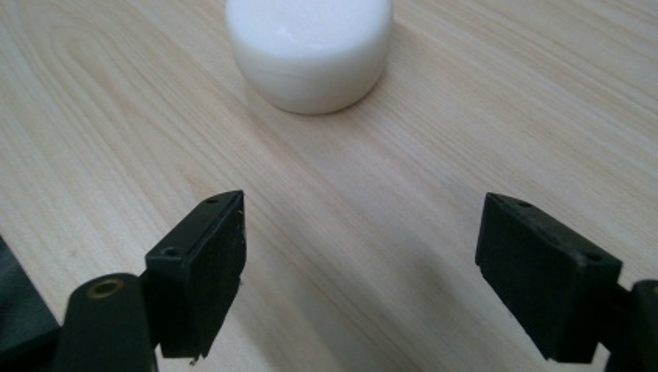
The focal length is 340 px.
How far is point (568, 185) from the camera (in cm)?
13.2
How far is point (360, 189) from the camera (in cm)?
13.4
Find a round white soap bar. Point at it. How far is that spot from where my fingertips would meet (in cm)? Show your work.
Where the fingertips would meet: pixel (355, 205), depth ≈ 11.2 cm
Round white soap bar: pixel (309, 44), depth ≈ 11.7 cm
Ahead = object depth - fingertip depth = 11.7 - 11.2 = 0.5 cm
Right of the fingertips ≈ -1.5 cm
Down from the fingertips ≈ -5.6 cm
Distance = √(ahead² + right² + down²) = √(0.5² + (-1.5)² + (-5.6)²) = 5.8 cm
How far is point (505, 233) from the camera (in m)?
0.08
